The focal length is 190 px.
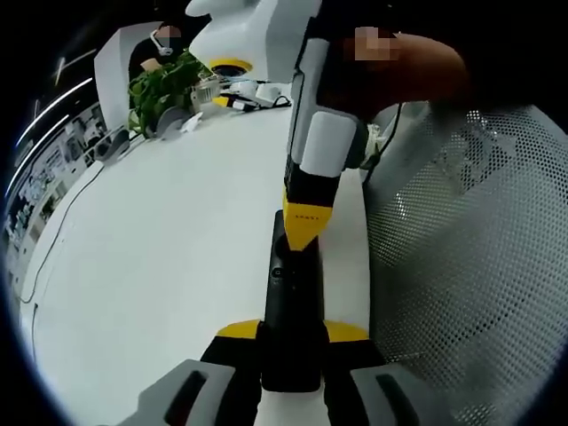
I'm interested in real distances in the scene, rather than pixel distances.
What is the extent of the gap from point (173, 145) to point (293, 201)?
43.1 cm

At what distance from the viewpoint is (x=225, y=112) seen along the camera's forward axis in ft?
1.644

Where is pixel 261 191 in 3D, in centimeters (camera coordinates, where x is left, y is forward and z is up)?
(3.8, 21.6, 4.3)

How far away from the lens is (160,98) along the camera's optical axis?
355 millimetres

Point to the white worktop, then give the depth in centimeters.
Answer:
[160, 248], 16.2 centimeters

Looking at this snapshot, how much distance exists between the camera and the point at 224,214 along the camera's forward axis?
0.192m

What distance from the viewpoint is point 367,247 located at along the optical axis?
0.163 metres

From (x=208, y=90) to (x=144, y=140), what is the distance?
28.6 cm

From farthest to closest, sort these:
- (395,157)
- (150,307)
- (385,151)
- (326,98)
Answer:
(385,151) > (395,157) > (150,307) > (326,98)

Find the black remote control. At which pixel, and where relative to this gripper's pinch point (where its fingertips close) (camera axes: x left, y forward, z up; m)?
(291, 311), offset (-0.001, -0.016, -0.001)

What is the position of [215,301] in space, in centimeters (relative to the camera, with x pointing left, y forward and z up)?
(6.2, 13.1, -5.8)

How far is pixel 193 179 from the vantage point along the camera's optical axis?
9.48 inches

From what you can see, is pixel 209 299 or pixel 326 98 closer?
pixel 326 98

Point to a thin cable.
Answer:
[53, 241]

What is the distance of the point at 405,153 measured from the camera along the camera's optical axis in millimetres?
152

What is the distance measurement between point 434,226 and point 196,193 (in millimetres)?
256

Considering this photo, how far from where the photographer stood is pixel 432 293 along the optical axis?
0.295ft

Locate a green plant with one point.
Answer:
[164, 89]

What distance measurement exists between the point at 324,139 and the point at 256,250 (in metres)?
0.115

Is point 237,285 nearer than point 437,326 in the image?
No

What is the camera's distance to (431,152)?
0.380 ft
